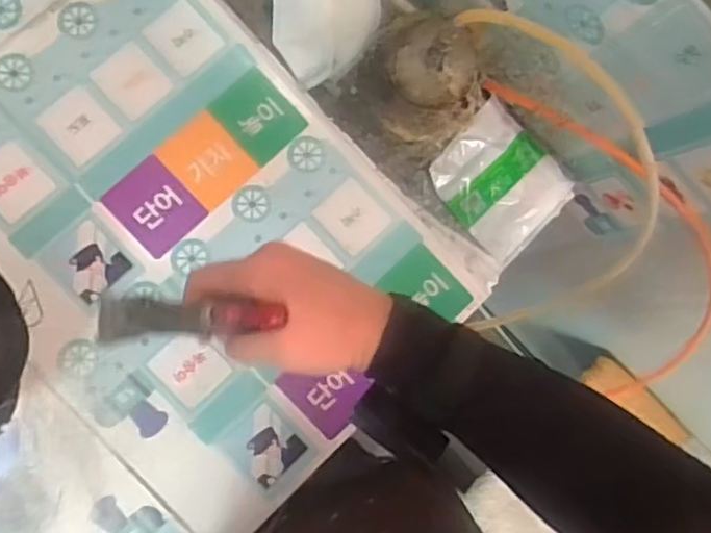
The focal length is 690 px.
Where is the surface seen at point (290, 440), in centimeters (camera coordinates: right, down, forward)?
(-6.7, 18.0, 71.7)

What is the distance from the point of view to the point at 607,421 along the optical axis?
17.67 inches

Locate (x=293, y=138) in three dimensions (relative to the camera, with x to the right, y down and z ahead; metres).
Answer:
(-0.067, -0.137, 0.742)

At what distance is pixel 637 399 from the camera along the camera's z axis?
43.29 inches

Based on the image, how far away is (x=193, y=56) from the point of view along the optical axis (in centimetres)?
73.7

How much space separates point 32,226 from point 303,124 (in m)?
0.295

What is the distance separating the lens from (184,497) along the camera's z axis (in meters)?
0.700

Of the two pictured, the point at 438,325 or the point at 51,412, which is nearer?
the point at 438,325

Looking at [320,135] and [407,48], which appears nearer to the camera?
[407,48]

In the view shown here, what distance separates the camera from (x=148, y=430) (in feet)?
2.297

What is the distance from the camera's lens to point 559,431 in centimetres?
45.8

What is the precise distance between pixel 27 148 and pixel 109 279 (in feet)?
0.515

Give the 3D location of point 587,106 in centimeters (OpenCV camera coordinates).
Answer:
(22.6, -15.5, 66.4)

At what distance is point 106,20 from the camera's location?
0.729 meters

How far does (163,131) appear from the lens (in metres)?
0.730

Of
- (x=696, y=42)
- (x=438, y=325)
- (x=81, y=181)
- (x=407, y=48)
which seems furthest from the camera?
(x=81, y=181)

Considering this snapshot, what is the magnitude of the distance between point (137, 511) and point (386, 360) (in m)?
0.384

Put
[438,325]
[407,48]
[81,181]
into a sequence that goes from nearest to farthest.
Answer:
[438,325] < [407,48] < [81,181]

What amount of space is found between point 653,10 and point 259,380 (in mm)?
493

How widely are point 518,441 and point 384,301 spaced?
0.429 feet

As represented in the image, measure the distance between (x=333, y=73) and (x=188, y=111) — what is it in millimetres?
159

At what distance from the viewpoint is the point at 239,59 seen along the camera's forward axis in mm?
745
